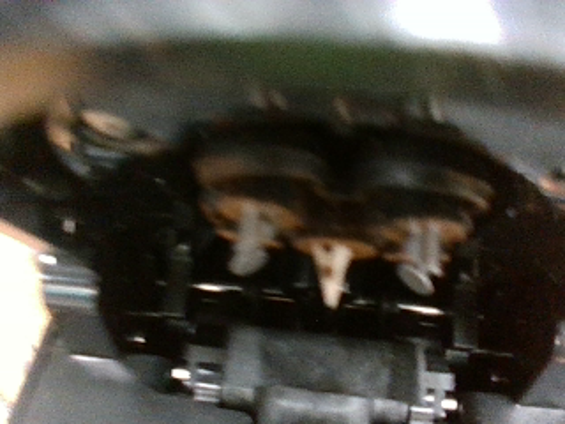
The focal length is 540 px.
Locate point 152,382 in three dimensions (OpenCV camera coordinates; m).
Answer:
(-0.028, 0.035, 0.112)

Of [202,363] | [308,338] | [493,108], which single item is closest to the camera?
[493,108]

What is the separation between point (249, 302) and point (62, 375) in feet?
0.138

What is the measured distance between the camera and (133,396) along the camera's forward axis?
0.110 metres

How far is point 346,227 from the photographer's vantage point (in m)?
0.064

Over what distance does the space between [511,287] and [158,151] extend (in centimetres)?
8.0

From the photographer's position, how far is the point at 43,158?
63 mm

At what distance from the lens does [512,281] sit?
10.8 centimetres

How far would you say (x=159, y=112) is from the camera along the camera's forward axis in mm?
52

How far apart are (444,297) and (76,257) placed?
0.261 feet

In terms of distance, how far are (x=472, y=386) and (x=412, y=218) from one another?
78 mm

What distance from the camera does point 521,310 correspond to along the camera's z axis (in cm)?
11.0

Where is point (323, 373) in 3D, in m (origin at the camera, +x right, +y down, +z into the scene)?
(0.005, 0.025, 0.084)

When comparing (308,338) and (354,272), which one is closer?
(308,338)

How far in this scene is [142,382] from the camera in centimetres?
11.2

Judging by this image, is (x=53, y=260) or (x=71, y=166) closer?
(x=71, y=166)

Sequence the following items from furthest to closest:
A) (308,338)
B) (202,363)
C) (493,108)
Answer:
1. (202,363)
2. (308,338)
3. (493,108)

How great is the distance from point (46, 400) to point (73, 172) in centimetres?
6.2

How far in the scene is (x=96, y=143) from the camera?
6.1 centimetres

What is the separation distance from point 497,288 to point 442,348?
2.0 cm

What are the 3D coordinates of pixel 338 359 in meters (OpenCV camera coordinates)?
(0.007, 0.023, 0.085)

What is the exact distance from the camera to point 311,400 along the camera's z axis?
0.341ft
